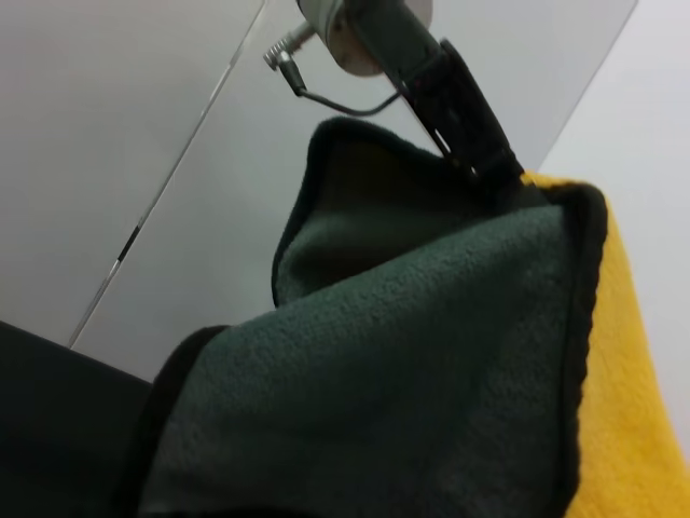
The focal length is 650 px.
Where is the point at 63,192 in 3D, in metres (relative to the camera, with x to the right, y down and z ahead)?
(-0.281, -0.067, 0.641)

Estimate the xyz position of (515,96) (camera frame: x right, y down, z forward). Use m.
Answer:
(0.204, -0.205, 0.820)

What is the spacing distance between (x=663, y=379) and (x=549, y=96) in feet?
1.320

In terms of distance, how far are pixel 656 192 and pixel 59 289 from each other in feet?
2.032

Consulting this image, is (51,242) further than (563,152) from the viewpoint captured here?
No

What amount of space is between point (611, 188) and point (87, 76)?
0.562 meters

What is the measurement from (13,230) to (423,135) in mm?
455

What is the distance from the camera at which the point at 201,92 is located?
2.199ft

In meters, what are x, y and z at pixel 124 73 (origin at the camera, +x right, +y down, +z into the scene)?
(-0.220, -0.181, 0.638)

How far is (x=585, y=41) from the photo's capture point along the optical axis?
835 mm

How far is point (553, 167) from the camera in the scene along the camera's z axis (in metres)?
0.832

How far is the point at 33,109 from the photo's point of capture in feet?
2.020

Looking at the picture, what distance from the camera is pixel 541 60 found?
820 millimetres

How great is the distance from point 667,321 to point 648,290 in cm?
4.1

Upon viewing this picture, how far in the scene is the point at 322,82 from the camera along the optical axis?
0.724 metres

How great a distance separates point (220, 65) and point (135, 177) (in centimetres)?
14.4

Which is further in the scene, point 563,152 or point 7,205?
point 563,152

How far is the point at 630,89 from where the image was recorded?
785 millimetres

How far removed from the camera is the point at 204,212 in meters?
0.700

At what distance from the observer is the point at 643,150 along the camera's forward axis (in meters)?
0.728
